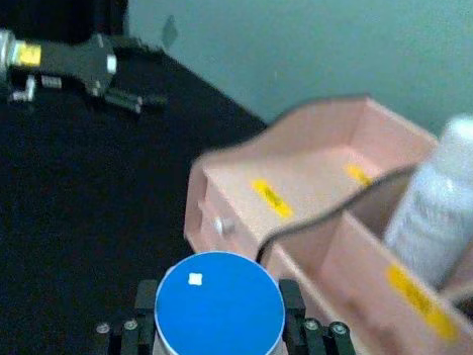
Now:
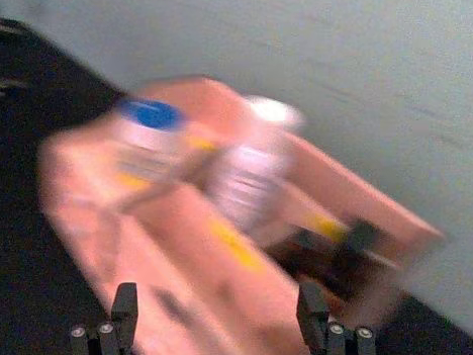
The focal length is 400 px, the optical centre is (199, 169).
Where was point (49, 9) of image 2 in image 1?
[181, 33]
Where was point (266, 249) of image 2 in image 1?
[458, 304]
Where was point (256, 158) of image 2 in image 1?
[455, 190]
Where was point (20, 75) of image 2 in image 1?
[153, 95]
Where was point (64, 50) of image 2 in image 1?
[193, 72]
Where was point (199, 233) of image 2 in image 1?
[362, 275]
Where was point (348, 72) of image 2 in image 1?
out of view
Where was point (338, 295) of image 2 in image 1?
out of view
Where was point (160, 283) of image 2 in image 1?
hidden
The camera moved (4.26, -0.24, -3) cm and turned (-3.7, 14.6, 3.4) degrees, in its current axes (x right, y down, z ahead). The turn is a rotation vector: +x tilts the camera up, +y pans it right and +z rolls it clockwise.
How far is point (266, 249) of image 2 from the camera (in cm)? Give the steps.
Match in image 1: (458, 304)
Lens distortion: small
Corrected for the turn = (458, 304) rotated by (3.7, -14.6, -3.4) degrees = (334, 251)
Shift in x = 334 - 266 = 68 px
Pixels from centre = 334 - 199 = 135 px
Depth = (focal length * move right - pixels from centre * move ahead) / shift = (400 * 4.26 - 135 * (-3)) / 68 = (1704 - (-405)) / 68 = 2109 / 68 = 31.0 cm
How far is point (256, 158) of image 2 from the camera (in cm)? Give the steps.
Match in image 1: (455, 190)
Lens distortion: small
Corrected for the turn = (455, 190) rotated by (3.7, -14.6, -3.4) degrees = (329, 152)
Shift in x = 329 - 256 = 73 px
Pixels from centre = 329 - 199 = 130 px
Depth = (focal length * move right - pixels from centre * move ahead) / shift = (400 * 4.26 - 130 * (-3)) / 73 = (1704 - (-390)) / 73 = 2094 / 73 = 28.7 cm
